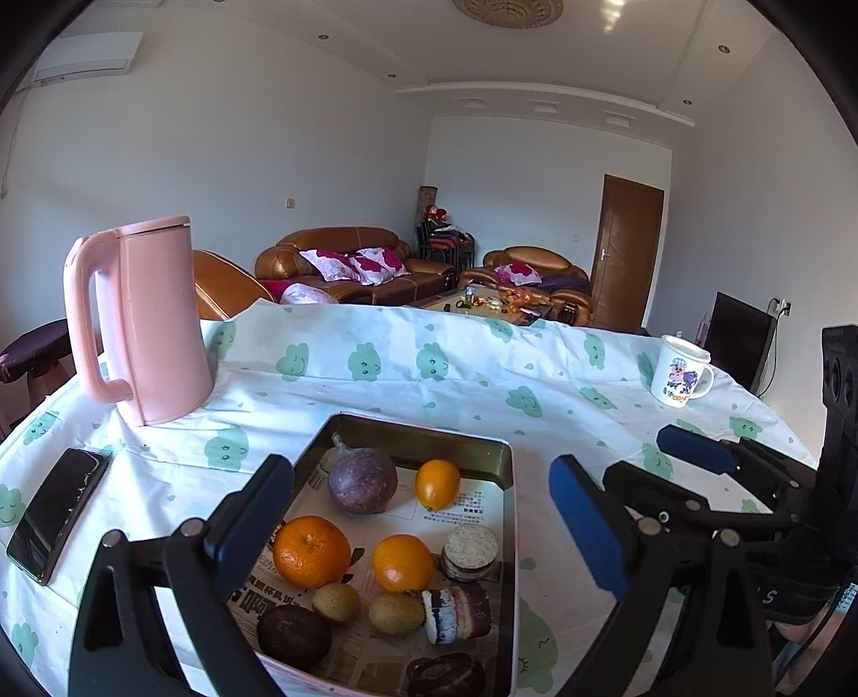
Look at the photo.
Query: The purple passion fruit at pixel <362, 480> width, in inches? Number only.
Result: 1.9
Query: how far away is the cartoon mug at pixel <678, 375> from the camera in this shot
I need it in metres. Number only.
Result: 0.398
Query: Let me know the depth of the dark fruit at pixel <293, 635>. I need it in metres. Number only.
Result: 0.112
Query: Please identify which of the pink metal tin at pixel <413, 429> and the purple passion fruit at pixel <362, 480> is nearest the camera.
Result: purple passion fruit
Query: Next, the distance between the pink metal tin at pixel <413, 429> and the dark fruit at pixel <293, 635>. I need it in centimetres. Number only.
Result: 17.8
